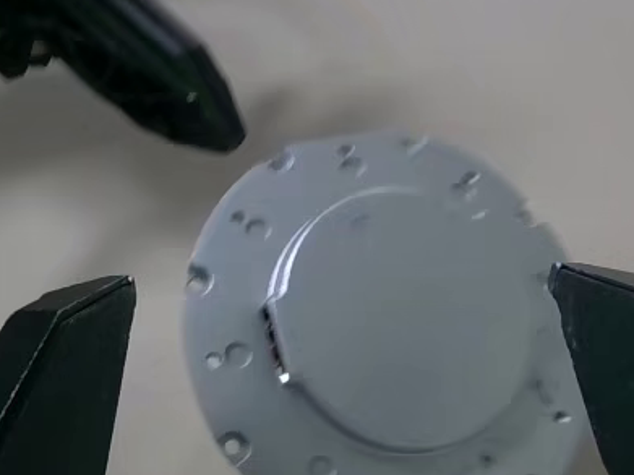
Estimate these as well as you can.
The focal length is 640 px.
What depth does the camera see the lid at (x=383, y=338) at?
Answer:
Depth: 12.2 centimeters.
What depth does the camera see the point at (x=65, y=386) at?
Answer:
Depth: 7.2 centimeters.
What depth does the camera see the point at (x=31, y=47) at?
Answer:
Depth: 18.4 centimeters.
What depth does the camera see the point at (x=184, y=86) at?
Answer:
Depth: 16.5 centimeters.
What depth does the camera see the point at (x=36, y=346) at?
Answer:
Depth: 7.0 centimeters.
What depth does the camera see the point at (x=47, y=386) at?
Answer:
Depth: 6.8 centimeters.
